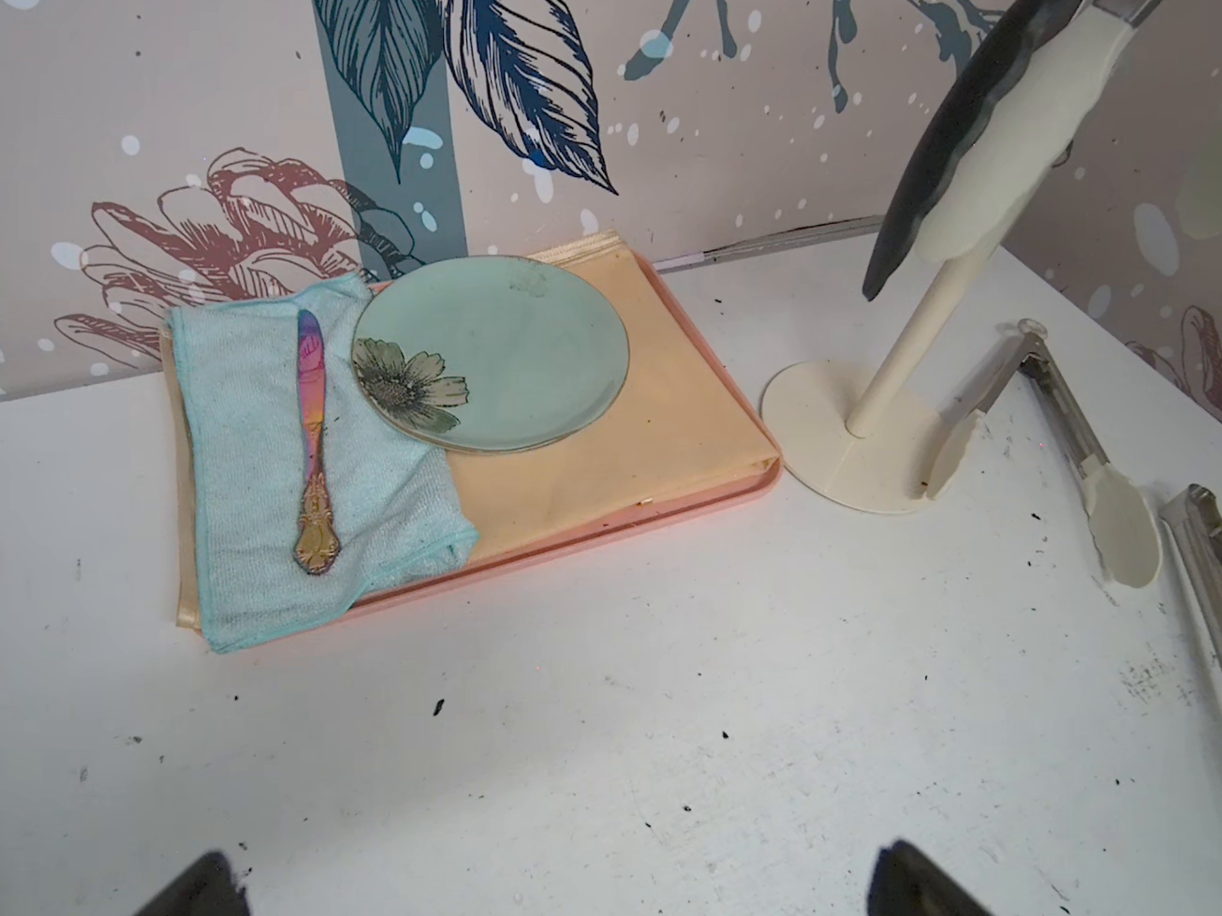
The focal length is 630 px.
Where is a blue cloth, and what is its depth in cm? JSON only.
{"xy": [408, 535], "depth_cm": 34.2}
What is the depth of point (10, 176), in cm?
38.8
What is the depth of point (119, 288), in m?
0.453
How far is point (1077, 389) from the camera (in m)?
0.508
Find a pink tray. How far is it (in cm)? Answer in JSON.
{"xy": [664, 511], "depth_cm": 40.7}
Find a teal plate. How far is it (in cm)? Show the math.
Pixel: (489, 359)
Edge pixels: (352, 354), (628, 354)
Span in pixels = 628 - 352 = 276 px
Physical span ~ 19.6 cm
Distance = focal length * physical span / span in pixels = 630 * 19.6 / 276 = 44.7 cm
